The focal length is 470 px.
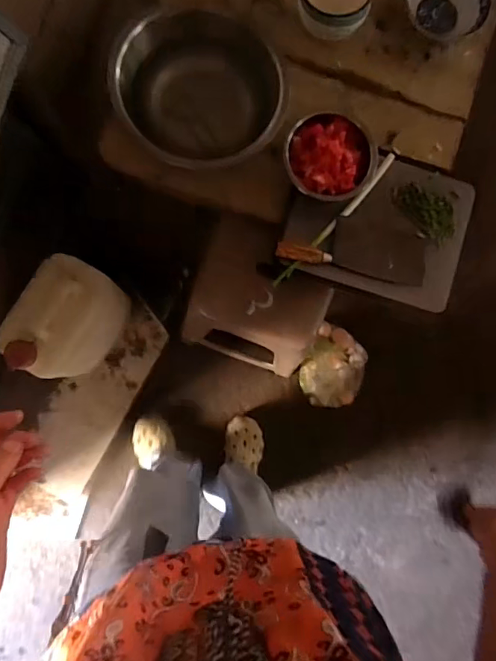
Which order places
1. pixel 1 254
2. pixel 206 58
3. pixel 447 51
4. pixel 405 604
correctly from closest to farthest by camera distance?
pixel 206 58, pixel 447 51, pixel 1 254, pixel 405 604

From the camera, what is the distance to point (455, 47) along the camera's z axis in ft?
3.192

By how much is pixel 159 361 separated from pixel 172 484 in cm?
53.6

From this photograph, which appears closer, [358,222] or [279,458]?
[358,222]

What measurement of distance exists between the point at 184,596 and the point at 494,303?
4.463ft

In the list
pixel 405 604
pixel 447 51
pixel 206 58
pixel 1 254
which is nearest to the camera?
pixel 206 58

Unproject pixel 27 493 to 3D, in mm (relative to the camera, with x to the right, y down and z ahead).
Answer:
(-616, 456, 1325)

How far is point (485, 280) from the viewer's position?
1446mm

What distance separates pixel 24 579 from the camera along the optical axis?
132.8cm

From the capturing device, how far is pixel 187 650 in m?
0.302

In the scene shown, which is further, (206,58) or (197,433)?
(197,433)

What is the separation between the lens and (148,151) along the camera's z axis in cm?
90.2

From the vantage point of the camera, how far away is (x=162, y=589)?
39.1 cm

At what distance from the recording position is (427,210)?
92.9 cm

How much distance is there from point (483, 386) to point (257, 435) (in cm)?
70.7

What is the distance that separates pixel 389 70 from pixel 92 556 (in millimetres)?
1039

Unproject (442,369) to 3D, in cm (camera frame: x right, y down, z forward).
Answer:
(59.3, 12.0, 144.7)

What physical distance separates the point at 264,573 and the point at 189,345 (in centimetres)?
101.2

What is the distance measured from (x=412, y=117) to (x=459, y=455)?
978 millimetres

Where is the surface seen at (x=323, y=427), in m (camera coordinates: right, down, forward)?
(0.235, 0.302, 1.469)

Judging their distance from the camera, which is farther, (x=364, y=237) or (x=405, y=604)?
(x=405, y=604)

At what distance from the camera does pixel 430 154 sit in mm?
963

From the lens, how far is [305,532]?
1367mm
